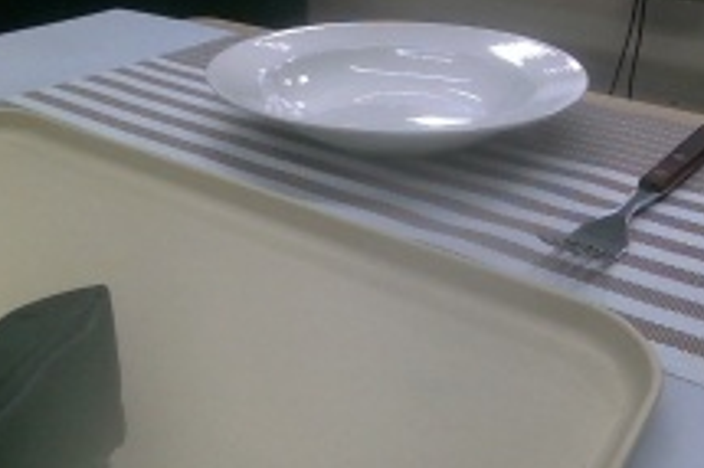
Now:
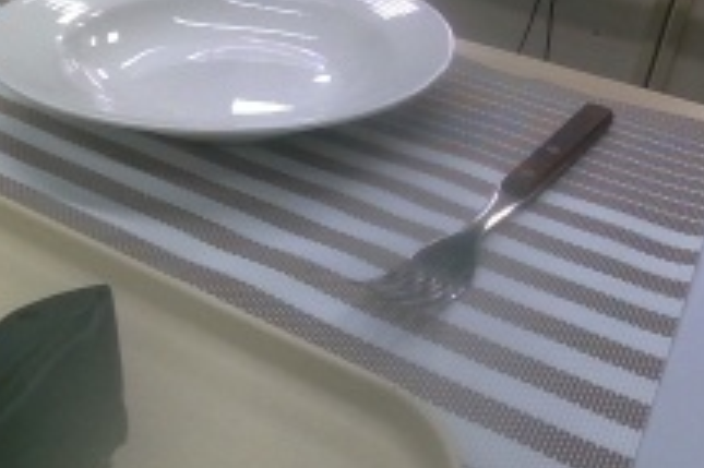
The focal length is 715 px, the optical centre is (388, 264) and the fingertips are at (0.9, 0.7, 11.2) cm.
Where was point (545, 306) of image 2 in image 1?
[692, 267]
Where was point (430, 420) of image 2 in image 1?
[621, 326]
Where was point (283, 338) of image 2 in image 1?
[490, 275]
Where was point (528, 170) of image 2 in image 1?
[660, 170]
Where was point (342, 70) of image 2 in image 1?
[489, 101]
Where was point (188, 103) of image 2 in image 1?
[369, 126]
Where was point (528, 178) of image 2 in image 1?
[662, 176]
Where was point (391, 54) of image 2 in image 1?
[532, 87]
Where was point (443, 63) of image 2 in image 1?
[578, 92]
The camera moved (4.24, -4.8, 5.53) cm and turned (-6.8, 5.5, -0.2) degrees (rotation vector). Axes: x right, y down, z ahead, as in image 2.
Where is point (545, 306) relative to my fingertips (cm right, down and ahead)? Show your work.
Match in image 1: (692, 267)
Lens distortion: small
Without the rotation = (692, 267) rotated by (6.8, -5.5, 0.2) degrees = (616, 184)
Shift in y = 184 - 306 = -122 px
Pixels from centre = 184 - 264 = -80 px
Depth = (focal length * move down - pixels from centre * move ahead) / shift = (715 * (-4.8) - (-80) * 5.53) / (-122) = (-3432 - (-442.4)) / (-122) = -2989.6 / (-122) = 24.5 cm
Right of the camera = (x - centre x) * depth / focal length = (545 - 388) * 24.5 / 715 = 5.4 cm
Down from the camera = (y - centre y) * depth / focal length = (306 - 264) * 24.5 / 715 = 1.4 cm
From the fingertips = (right, down, depth) - fingertips = (5.4, 1.4, 24.5) - (0.9, 0.7, 11.2) = (4.5, 0.7, 13.3) cm
Between the fingers? no
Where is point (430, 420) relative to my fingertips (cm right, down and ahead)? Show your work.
Match in image 1: (621, 326)
Lens distortion: small
Without the rotation = (621, 326) rotated by (6.8, -5.5, 0.2) degrees = (546, 241)
Shift in y = 241 - 420 = -179 px
Pixels from centre = 241 - 264 = -23 px
Depth = (focal length * move down - pixels from centre * move ahead) / shift = (715 * (-4.8) - (-23) * 5.53) / (-179) = (-3432 - (-127.19)) / (-179) = -3304.81 / (-179) = 18.5 cm
Right of the camera = (x - centre x) * depth / focal length = (430 - 388) * 18.5 / 715 = 1.1 cm
Down from the camera = (y - centre y) * depth / focal length = (420 - 264) * 18.5 / 715 = 4.0 cm
From the fingertips = (right, down, depth) - fingertips = (1.1, 4.0, 18.5) - (0.9, 0.7, 11.2) = (0.2, 3.3, 7.3) cm
Between the fingers? no
